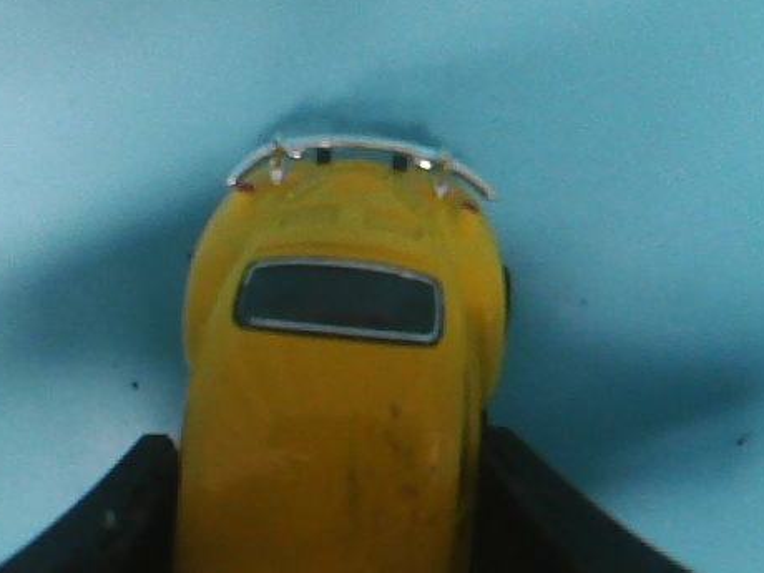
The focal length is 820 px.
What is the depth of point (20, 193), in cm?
13.5
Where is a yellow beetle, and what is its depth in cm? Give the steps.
Location: (346, 296)
Endpoints: (185, 428), (476, 455)
Span in pixels = sqrt((476 - 185)^2 + (455 - 428)^2) = 292 px
Real span ≈ 3.6 cm
Distance = focal length * real span / span in pixels = 820 * 3.6 / 292 = 10.1 cm
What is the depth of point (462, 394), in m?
0.099
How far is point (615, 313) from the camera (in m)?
0.132
